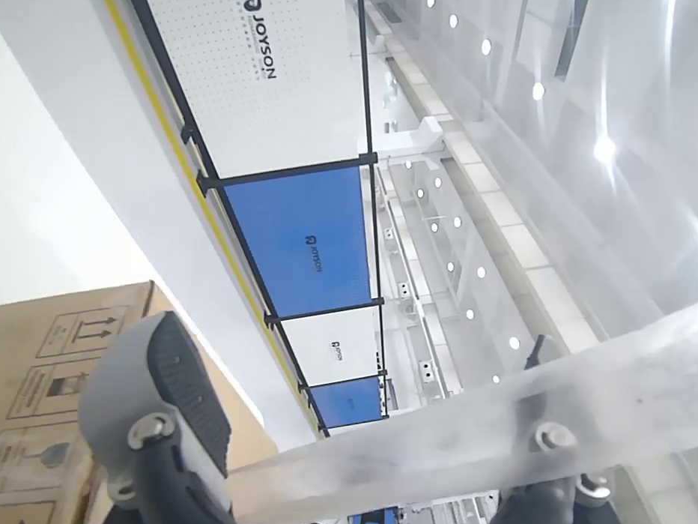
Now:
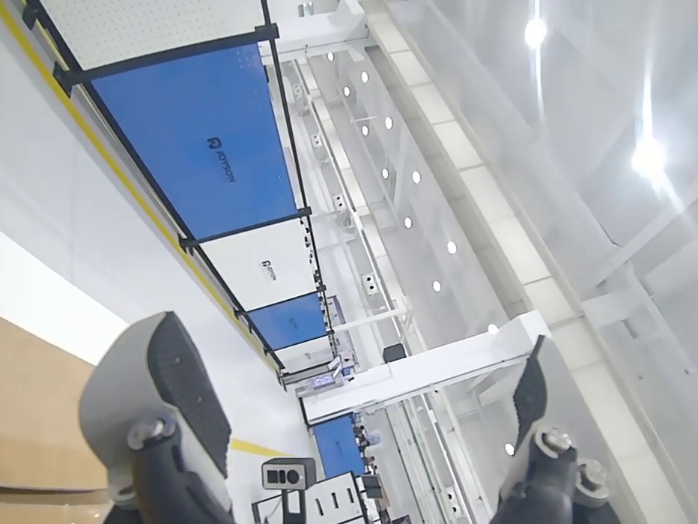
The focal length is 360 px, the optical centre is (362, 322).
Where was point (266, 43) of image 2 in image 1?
[366, 166]
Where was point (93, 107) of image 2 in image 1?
[221, 207]
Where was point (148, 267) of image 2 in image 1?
[237, 338]
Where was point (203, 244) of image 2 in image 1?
[284, 322]
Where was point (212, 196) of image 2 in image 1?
[298, 281]
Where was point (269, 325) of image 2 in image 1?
[327, 402]
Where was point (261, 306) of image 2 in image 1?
[323, 383]
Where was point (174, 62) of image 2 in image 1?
[289, 176]
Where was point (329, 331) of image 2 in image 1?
[383, 416]
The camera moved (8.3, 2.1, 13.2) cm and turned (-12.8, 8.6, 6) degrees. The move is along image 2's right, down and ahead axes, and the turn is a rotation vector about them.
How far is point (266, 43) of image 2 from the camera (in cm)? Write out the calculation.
Match in image 1: (366, 166)
Lens distortion: too large to triangulate
Estimated depth ≈ 198.8 cm
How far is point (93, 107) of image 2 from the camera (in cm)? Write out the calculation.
Match in image 1: (221, 207)
Lens distortion: too large to triangulate
Estimated depth ≈ 199.1 cm
